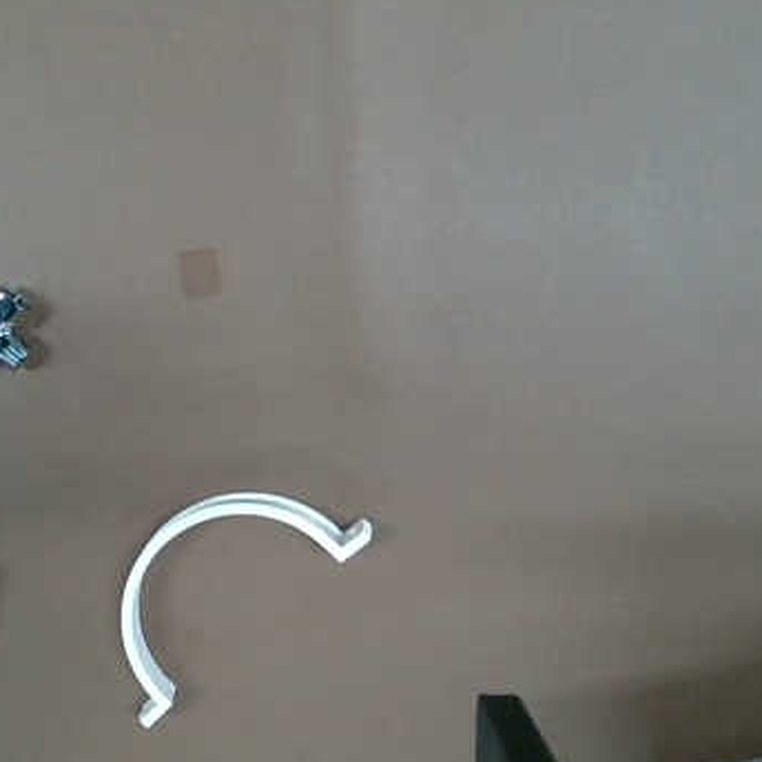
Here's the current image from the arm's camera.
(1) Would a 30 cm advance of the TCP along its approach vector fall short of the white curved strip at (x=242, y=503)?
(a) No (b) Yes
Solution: b
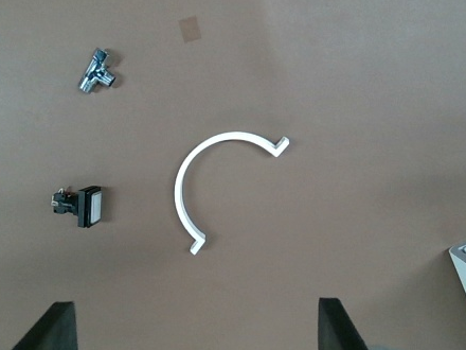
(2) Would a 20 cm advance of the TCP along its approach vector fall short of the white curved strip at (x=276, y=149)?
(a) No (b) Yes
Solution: b
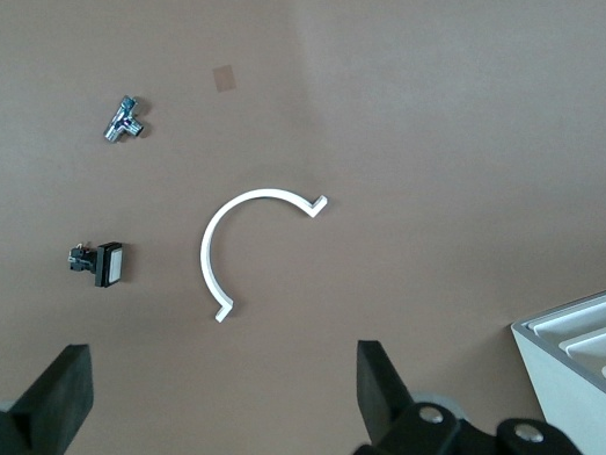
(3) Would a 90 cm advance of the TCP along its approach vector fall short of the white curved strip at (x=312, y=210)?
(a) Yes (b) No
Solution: b
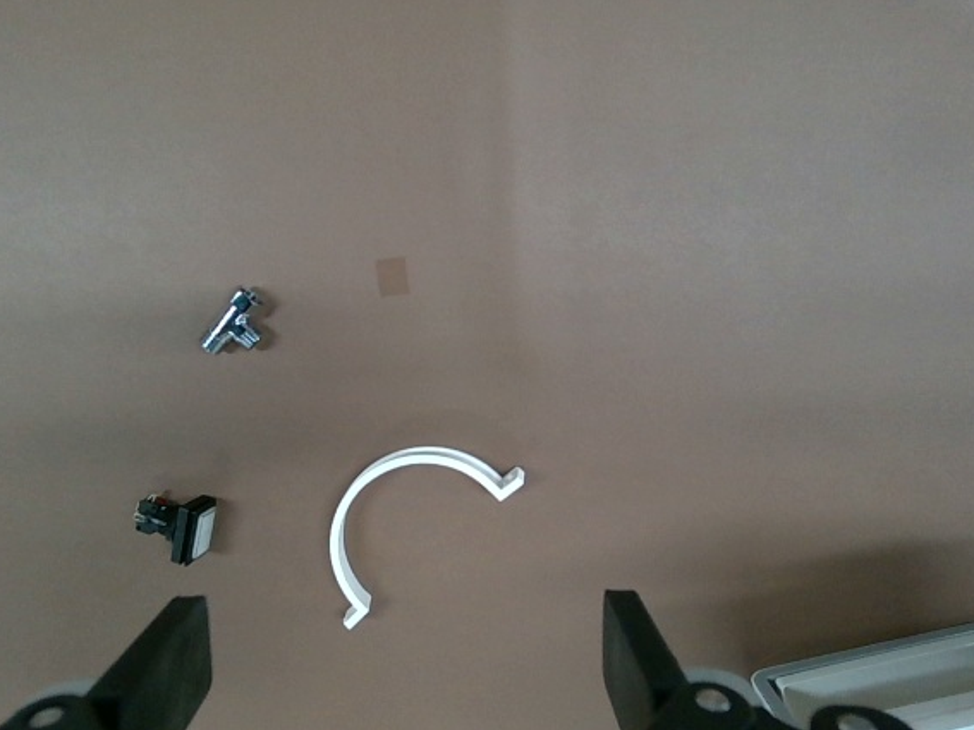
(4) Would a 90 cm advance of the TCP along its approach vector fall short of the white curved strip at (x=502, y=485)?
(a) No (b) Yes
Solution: a
